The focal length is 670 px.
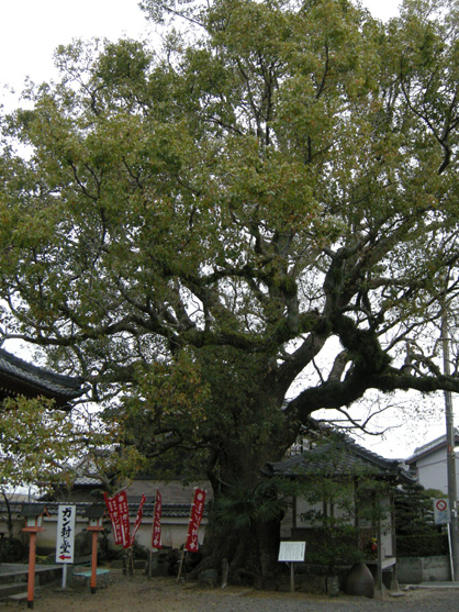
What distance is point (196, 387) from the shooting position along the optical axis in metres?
12.8

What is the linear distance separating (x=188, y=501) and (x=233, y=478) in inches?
470

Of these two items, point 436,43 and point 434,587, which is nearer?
point 436,43

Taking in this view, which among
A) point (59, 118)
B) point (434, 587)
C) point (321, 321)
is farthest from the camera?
point (434, 587)

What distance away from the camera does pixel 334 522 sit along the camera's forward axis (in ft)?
48.3

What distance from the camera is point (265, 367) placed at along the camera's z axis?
15544 millimetres

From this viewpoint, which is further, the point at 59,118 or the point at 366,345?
the point at 366,345

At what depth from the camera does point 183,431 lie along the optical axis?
14.7 m

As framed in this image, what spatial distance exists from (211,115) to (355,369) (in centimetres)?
648

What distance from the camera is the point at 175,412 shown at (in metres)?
13.9

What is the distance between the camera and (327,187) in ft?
41.7

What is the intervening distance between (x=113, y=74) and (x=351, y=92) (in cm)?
610

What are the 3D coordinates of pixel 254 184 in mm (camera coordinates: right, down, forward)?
(376, -1855, 10216)

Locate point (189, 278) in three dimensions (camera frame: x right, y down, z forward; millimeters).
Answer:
(-738, -507, 12431)

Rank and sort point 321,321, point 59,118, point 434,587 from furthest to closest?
point 434,587, point 321,321, point 59,118

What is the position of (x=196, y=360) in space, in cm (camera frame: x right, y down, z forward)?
(-69, 113, 1388)

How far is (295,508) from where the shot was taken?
1621cm

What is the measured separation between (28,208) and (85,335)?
262cm

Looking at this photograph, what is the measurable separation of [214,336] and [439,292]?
15.6ft

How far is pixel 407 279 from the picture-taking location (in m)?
13.7

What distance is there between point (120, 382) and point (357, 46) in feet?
28.0

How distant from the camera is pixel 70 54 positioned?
15.1 metres

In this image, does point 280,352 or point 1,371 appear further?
point 280,352
